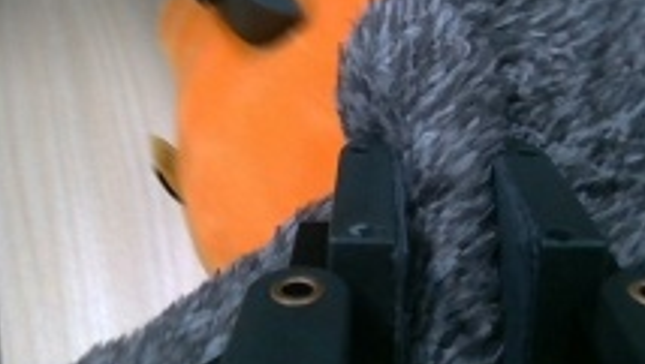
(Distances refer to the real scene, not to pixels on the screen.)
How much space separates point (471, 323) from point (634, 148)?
0.118ft

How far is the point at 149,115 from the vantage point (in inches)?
10.13

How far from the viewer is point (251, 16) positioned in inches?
5.65

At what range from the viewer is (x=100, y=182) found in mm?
244

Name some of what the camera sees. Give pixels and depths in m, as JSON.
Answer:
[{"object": "shaggy grey fleece cloth", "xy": [580, 64], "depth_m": 0.103}]

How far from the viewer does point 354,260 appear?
0.073 meters

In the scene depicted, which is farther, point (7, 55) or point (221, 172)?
point (7, 55)

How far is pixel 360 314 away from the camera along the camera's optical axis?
7.5 cm

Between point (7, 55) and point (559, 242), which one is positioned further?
point (7, 55)

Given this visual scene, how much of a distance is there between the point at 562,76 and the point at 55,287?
0.182m

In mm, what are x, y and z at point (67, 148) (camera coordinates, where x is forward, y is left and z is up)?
(257, 96, 13)

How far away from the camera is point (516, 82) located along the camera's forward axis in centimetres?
10.2

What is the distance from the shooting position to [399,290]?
0.244 ft

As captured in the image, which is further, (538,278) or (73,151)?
(73,151)

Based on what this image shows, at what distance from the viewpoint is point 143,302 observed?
214 millimetres

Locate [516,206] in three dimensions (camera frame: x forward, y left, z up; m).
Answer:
(0.079, -0.024, -0.003)

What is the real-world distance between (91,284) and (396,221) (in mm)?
169

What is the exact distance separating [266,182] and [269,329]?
0.070 m
